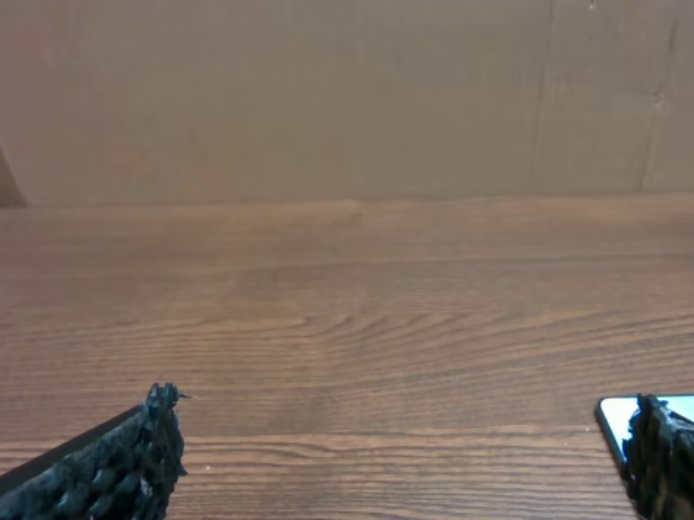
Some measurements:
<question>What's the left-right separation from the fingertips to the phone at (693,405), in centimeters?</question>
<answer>Right: 18.2 centimeters</answer>
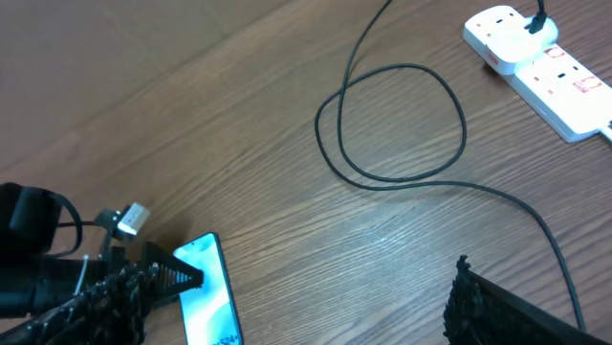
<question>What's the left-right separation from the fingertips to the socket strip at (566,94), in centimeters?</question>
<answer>Right: 29.7 centimeters</answer>
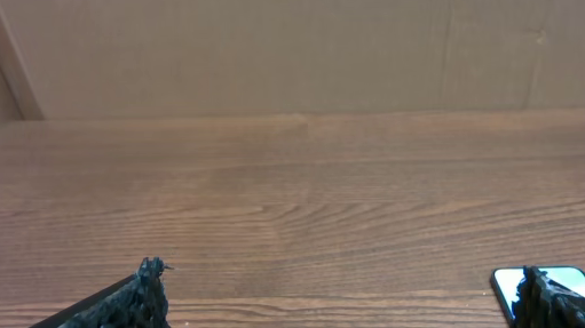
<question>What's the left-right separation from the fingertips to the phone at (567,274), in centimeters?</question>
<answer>Right: 18.2 centimeters</answer>
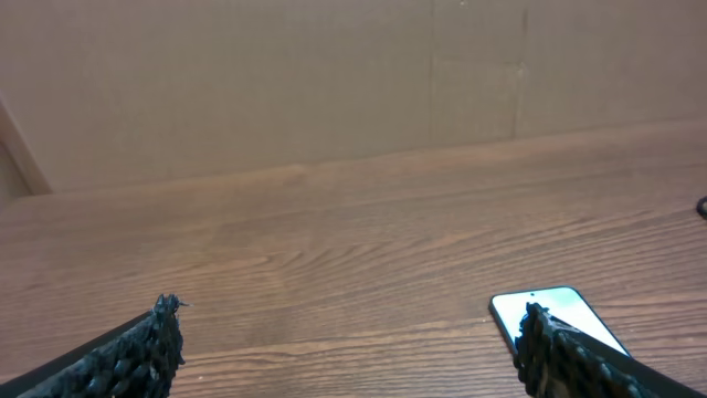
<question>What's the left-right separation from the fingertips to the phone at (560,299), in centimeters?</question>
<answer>Right: 17.5 centimeters</answer>
